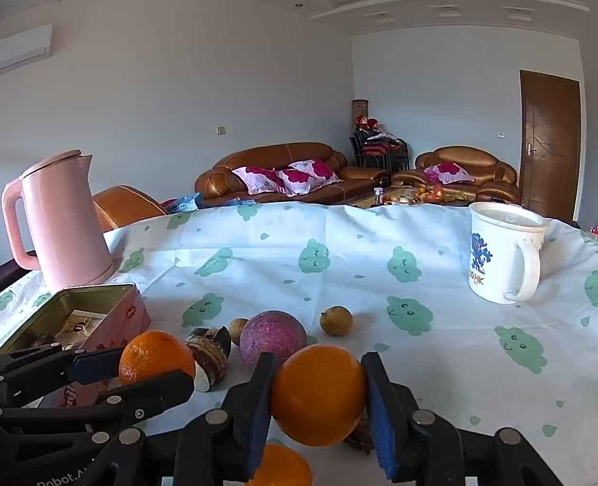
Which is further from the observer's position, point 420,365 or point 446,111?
point 446,111

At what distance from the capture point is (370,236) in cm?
40.1

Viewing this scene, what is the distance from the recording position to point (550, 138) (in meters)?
2.618

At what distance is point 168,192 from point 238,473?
283.6 centimetres

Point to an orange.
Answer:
(318, 395)

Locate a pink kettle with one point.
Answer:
(61, 222)

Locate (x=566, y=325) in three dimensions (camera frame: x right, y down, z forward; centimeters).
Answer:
(27.6, 7.3, 20.2)

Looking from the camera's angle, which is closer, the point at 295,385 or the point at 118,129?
the point at 295,385

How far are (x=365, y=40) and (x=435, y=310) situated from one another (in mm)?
5033

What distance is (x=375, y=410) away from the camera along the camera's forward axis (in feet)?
0.270

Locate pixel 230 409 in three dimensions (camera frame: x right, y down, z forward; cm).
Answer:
(-2.2, 5.0, 7.8)

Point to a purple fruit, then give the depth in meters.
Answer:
[272, 338], 0.195 meters

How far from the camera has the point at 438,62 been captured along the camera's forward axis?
331.6cm

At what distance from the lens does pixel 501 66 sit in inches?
108.10

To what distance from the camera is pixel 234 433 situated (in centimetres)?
6.7

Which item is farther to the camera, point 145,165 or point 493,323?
point 145,165

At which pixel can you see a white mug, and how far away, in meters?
(503, 251), 0.247 meters

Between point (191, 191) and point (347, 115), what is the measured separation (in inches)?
110.63

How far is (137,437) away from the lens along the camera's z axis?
5.9 centimetres

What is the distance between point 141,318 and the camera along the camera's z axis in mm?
279

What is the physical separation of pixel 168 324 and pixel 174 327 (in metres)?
0.013
